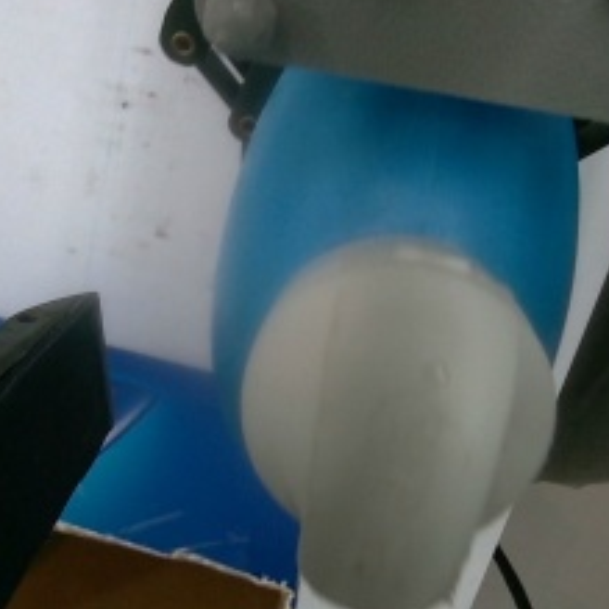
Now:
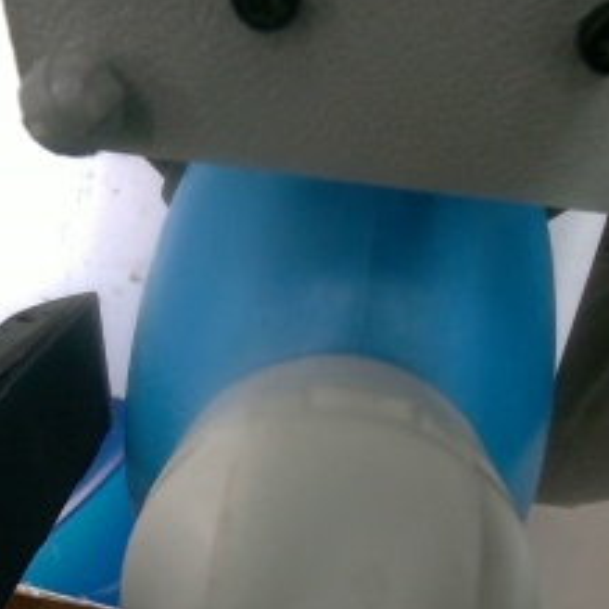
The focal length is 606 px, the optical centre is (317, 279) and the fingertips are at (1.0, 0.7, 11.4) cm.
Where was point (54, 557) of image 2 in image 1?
[77, 498]
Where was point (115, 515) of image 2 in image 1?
[148, 452]
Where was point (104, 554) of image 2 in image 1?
[136, 490]
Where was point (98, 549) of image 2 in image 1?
[131, 484]
